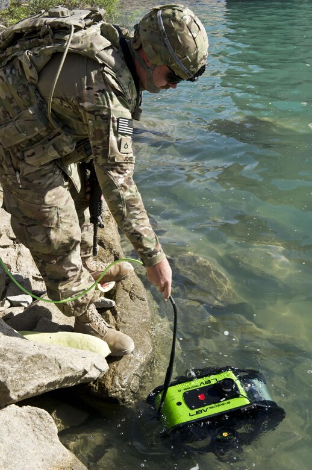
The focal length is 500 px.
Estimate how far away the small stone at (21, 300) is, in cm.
418.8
